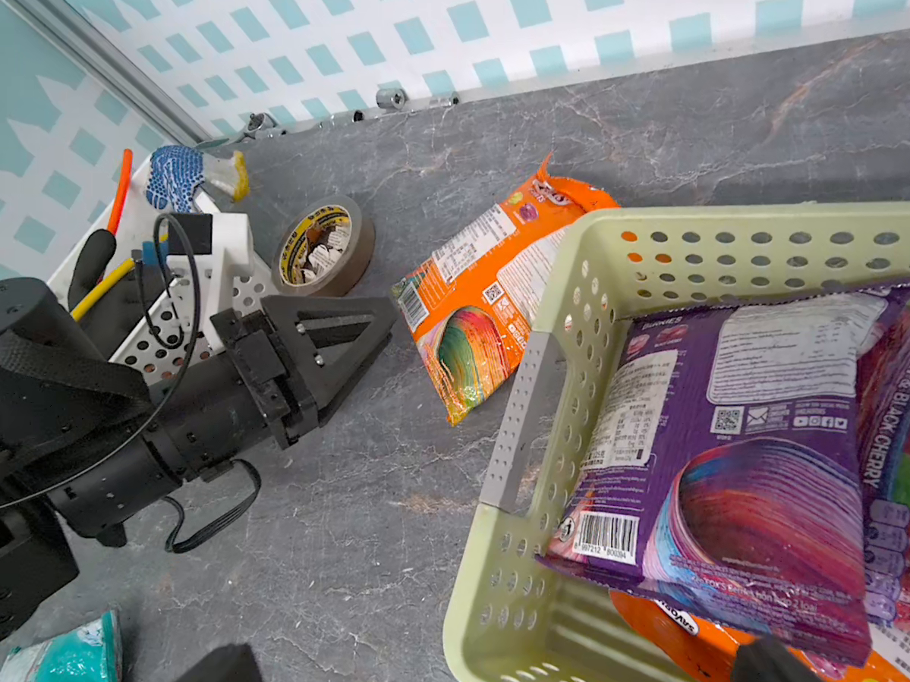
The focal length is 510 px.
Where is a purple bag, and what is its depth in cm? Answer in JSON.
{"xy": [715, 512], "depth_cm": 19.7}
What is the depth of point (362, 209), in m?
0.45
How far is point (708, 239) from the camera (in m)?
0.24
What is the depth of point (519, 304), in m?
0.32
